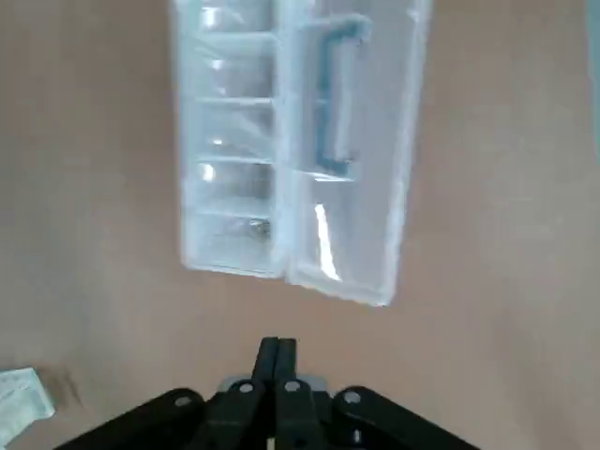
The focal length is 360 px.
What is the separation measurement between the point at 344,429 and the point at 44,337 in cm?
68.2

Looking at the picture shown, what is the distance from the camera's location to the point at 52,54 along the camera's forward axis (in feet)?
1.534

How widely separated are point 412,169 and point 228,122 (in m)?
0.216

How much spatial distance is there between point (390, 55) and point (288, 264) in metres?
0.259

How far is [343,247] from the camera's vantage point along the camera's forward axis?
1.412 feet

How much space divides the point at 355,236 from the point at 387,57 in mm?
197

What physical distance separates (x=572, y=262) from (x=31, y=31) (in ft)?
2.319

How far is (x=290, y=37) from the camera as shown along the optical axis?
1.191ft

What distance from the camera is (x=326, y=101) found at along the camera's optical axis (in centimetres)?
38.1

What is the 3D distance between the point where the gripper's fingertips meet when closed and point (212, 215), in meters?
0.283

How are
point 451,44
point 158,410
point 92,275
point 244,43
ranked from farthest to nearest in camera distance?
point 92,275 > point 244,43 > point 451,44 > point 158,410

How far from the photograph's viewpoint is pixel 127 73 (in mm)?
450

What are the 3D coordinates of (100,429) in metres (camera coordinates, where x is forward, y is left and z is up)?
(0.090, 0.050, -0.051)

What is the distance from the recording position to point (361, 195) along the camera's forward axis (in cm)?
41.6

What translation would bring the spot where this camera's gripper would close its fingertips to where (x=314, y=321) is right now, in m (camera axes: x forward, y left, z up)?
(0.321, -0.026, -0.070)

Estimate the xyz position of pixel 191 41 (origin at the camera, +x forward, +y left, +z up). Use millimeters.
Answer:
(363, 110, 186)

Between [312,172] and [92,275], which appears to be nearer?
[312,172]

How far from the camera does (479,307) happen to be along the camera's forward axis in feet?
1.385

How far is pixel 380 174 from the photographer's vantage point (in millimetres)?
408

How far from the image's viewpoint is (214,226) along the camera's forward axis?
41.5 cm

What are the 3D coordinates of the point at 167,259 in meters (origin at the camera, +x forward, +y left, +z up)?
(0.506, 0.187, -0.046)

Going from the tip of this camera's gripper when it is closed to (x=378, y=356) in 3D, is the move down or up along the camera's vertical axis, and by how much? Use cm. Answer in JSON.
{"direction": "down", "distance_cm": 11.4}

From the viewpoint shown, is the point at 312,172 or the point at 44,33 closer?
the point at 312,172

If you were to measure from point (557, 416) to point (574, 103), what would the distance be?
1.180ft

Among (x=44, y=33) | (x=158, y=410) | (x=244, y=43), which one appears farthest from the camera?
(x=44, y=33)

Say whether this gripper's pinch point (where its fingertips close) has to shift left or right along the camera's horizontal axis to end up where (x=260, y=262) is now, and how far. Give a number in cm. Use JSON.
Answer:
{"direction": "left", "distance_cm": 3.4}
